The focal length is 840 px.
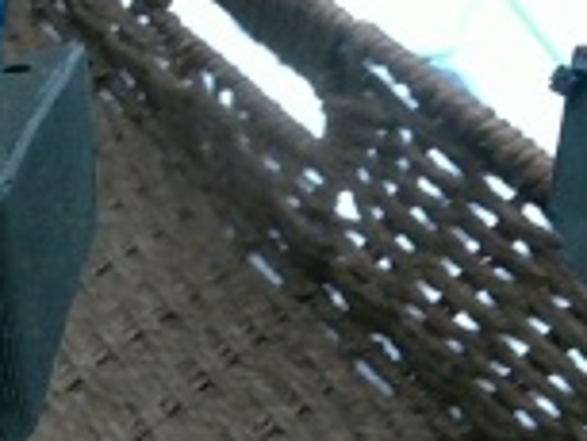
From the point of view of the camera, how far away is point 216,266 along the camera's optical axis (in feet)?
0.96

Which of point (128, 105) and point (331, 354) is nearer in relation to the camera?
point (331, 354)

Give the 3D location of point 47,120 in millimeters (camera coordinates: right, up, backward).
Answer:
(-28, 11, -93)

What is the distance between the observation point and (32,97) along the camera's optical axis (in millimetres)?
94

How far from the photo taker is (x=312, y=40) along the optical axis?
0.727 ft

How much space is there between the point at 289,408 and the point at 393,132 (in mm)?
98

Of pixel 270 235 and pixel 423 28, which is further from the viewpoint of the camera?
pixel 423 28

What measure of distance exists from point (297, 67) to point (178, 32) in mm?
65

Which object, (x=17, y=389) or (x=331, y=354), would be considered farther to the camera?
(x=331, y=354)

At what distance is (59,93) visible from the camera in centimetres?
9.7

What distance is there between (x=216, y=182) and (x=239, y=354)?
0.07 meters

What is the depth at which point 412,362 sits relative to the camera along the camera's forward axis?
0.853 ft

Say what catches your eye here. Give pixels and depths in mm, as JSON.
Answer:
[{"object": "brown basket", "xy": [381, 132], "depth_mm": 220}]

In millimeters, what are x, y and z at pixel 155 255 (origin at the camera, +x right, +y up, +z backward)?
(-49, -12, -292)

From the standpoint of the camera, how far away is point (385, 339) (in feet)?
0.89

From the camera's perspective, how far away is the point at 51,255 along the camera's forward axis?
9.4cm

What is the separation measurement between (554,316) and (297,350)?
0.323ft

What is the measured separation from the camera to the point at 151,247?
0.29 metres
